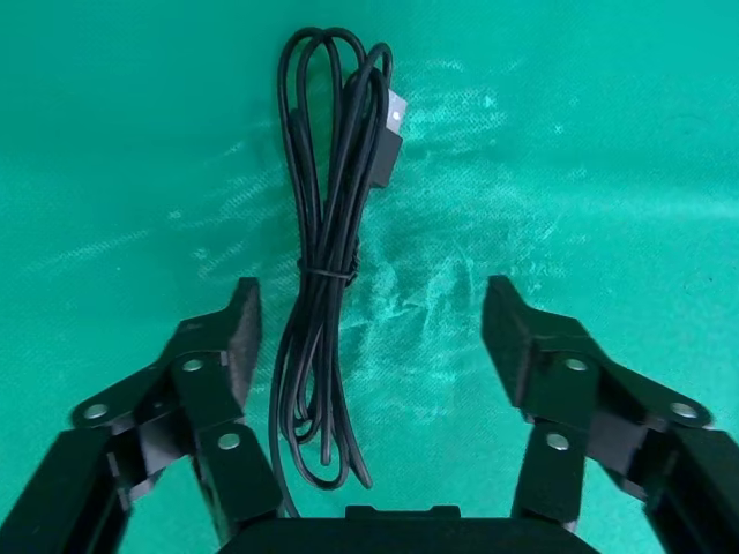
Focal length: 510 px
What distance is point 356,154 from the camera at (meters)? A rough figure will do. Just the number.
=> 0.16
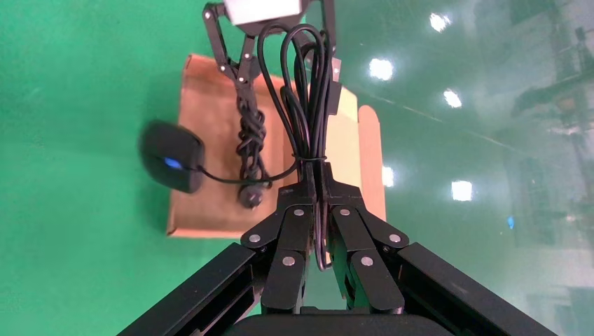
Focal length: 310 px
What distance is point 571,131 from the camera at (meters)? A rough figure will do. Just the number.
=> 1.28
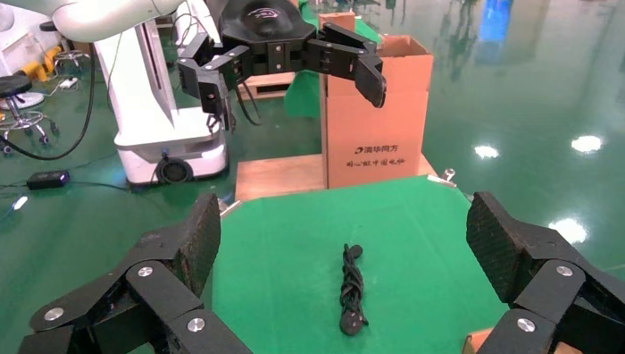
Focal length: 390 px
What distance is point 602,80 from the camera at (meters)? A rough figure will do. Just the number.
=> 1.46
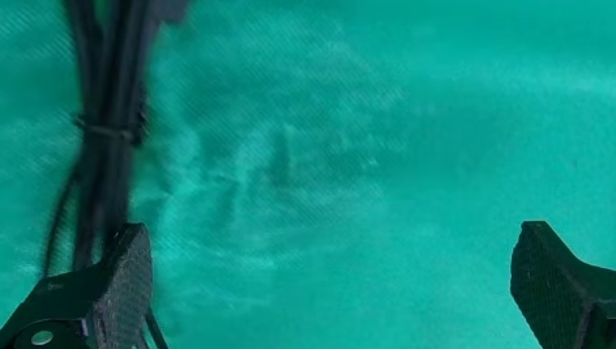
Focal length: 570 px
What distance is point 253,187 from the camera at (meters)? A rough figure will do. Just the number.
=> 0.18
